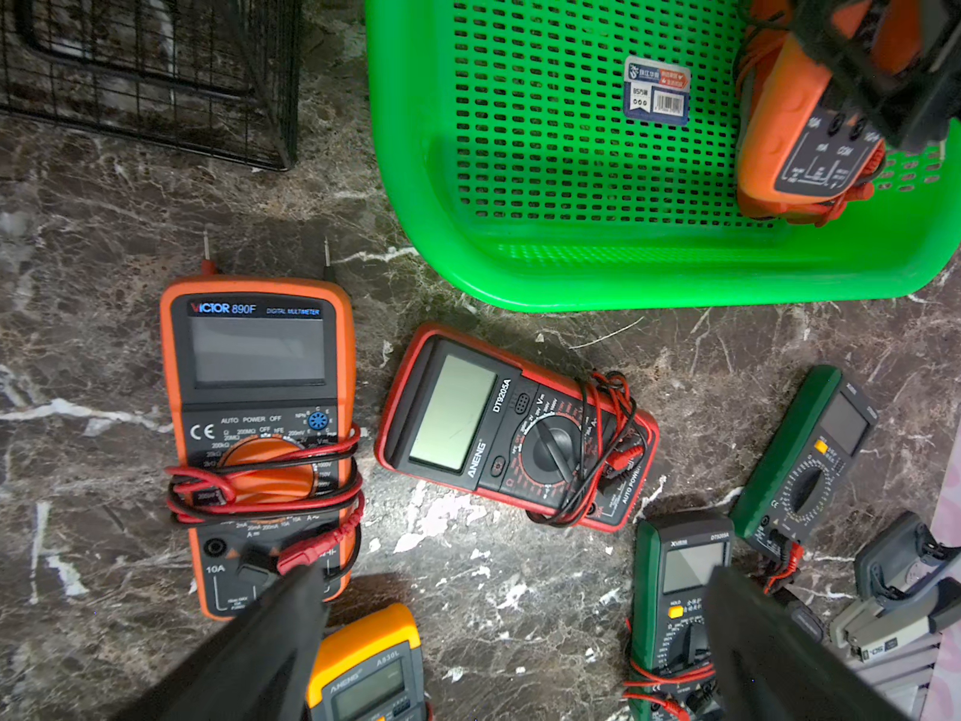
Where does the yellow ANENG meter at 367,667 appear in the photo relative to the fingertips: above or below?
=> below
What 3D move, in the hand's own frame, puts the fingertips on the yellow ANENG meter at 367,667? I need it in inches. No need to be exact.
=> 3in to the left, 7in down, 3in forward
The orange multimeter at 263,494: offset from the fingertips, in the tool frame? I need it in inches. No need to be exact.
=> 5in to the left, 2in down, 3in forward
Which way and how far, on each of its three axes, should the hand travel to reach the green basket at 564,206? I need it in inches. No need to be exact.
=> 1in to the right, 2in up, 9in forward
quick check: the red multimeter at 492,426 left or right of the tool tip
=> left
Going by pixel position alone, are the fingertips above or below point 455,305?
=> below
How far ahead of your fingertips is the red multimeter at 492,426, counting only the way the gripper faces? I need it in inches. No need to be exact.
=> about 6in
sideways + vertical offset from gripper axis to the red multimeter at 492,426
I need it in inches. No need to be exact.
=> 1in to the left, 2in down
